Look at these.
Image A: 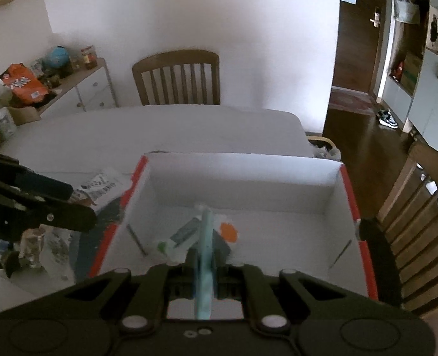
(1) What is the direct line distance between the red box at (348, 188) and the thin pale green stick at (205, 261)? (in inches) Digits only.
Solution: 8.9
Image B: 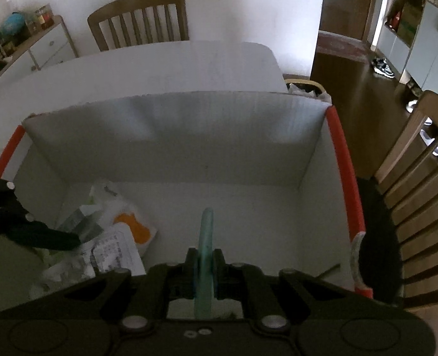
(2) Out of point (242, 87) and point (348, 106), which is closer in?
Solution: point (242, 87)
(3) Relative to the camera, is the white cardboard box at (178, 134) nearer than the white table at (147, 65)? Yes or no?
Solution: Yes
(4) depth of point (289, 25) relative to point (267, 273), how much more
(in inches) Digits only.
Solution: 28.8
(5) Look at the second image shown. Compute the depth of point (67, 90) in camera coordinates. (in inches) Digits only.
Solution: 15.5
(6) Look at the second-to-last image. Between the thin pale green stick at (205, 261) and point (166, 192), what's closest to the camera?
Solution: thin pale green stick at (205, 261)
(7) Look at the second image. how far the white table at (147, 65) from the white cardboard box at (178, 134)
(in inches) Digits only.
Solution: 11.8
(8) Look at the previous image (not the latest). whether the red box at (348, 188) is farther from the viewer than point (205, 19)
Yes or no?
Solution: No
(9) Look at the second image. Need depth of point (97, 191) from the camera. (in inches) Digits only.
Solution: 7.6
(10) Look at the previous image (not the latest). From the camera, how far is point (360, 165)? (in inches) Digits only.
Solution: 62.9
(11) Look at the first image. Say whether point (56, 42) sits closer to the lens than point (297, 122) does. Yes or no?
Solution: No
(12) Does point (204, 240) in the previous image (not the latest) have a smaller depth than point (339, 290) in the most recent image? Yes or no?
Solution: No
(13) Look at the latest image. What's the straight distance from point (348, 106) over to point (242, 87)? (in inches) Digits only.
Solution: 58.9
